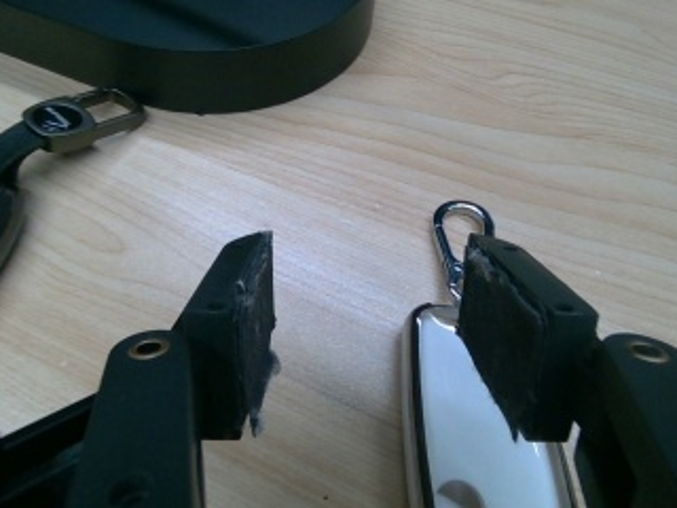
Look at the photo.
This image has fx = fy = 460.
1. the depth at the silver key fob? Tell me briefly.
About 12.6 cm from the camera.
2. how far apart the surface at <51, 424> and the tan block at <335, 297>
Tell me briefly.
I don't see a tan block.
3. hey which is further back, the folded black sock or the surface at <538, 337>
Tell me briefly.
I can't answer that: there isn't a folded black sock in the photo.
